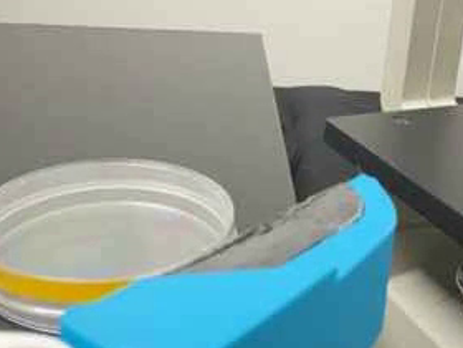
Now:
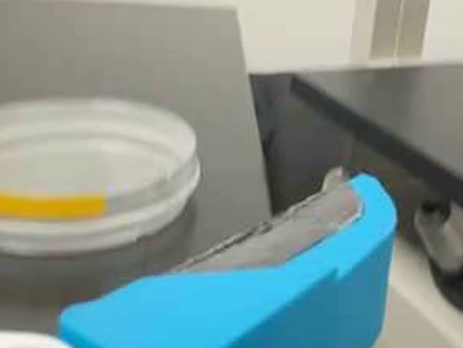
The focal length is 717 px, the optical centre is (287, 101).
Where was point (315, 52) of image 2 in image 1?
[340, 69]
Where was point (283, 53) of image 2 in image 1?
[308, 71]
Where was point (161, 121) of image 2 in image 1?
[196, 182]
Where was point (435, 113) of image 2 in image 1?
out of view
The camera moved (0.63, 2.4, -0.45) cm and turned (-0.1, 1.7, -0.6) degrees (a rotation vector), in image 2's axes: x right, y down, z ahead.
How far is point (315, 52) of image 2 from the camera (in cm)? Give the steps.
Match in image 1: (340, 69)
Lens distortion: small
Corrected for the turn = (340, 69) rotated by (0.1, -1.7, 0.6) degrees = (319, 68)
Parallax in y = 68 - 52 = 16 px
Pixels from centre = 68 - 101 = -33 px
Depth = (focal length * move down - pixels from centre * move ahead) / parallax = (717 * 2.4 - (-33) * (-0.45)) / 16 = (1720.8 - 14.85) / 16 = 1705.95 / 16 = 106.6 cm
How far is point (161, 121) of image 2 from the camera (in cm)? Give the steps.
Match in image 1: (196, 182)
Lens distortion: small
Corrected for the turn = (196, 182) rotated by (0.1, -1.7, 0.6) degrees = (173, 180)
Parallax in y = 180 - 121 = 59 px
Pixels from centre = 180 - 101 = 79 px
Depth = (focal length * move down - pixels from centre * move ahead) / parallax = (717 * 2.4 - 79 * (-0.45)) / 59 = (1720.8 - (-35.55)) / 59 = 1756.35 / 59 = 29.8 cm
